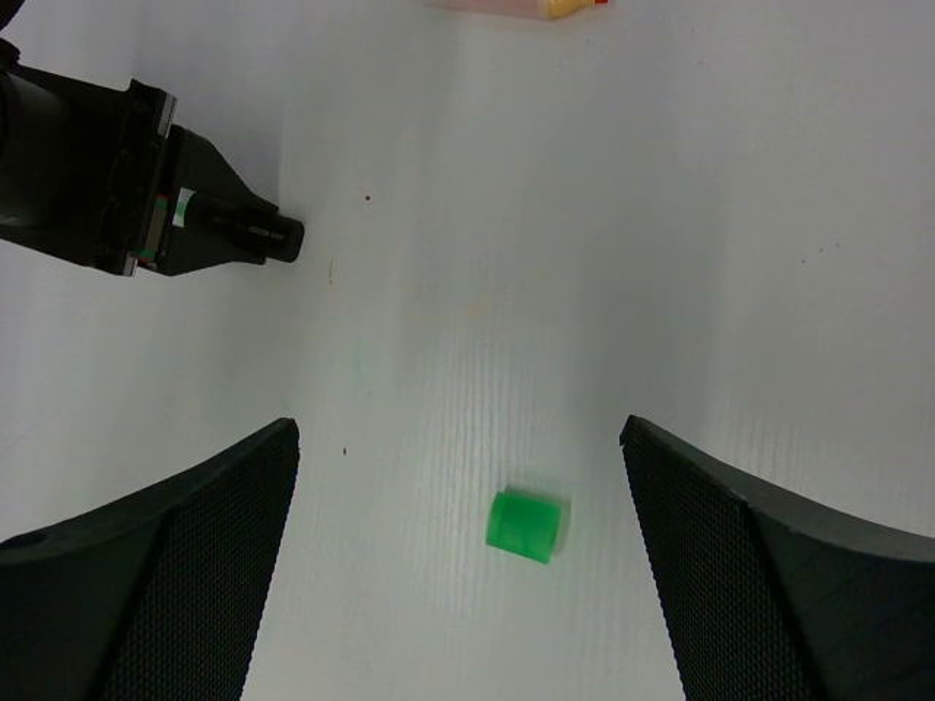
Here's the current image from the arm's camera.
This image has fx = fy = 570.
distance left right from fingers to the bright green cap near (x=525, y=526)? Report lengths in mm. right by 30 mm
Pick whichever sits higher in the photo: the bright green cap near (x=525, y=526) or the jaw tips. the jaw tips
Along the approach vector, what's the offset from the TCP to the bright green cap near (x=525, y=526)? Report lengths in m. approximately 0.028 m
